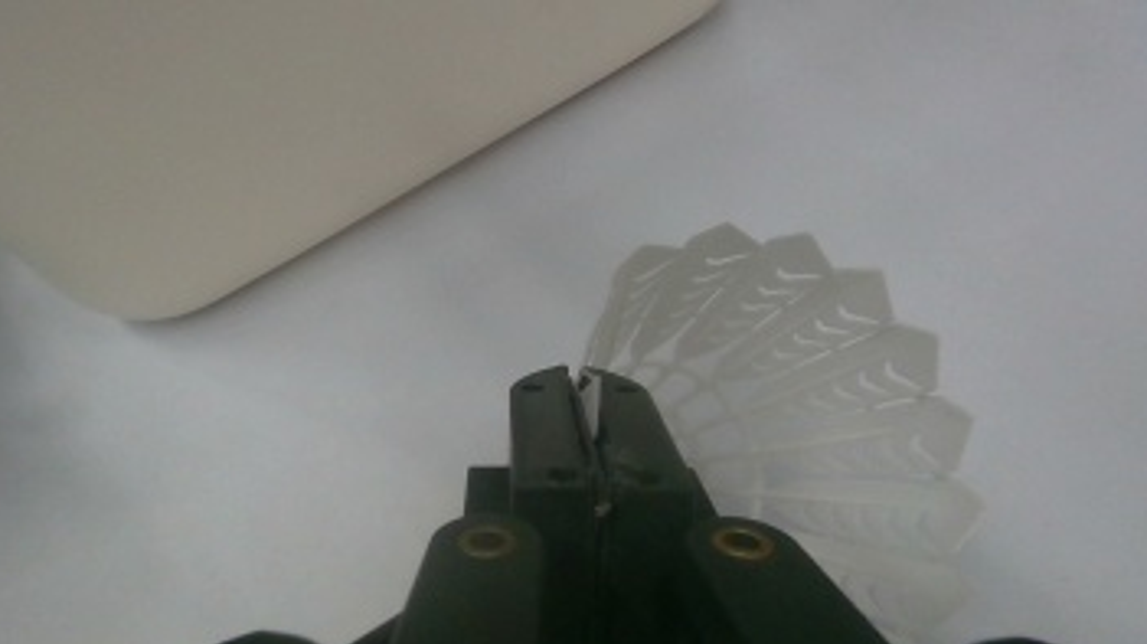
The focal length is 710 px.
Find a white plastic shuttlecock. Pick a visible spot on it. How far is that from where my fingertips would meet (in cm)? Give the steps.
Where the fingertips would meet: pixel (558, 432), depth ~ 11.2 cm
White plastic shuttlecock: pixel (779, 367), depth ~ 15.8 cm
Ahead = object depth - fingertip depth = 15.8 - 11.2 = 4.6 cm
Right of the fingertips ~ 5.3 cm
Down from the fingertips ~ -1.2 cm
Total distance = sqrt(ahead**2 + right**2 + down**2) = sqrt(4.6**2 + 5.3**2 + (-1.2)**2) = 7.1 cm
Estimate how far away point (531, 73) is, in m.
0.203
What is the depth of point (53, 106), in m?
0.133
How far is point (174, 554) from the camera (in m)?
0.176
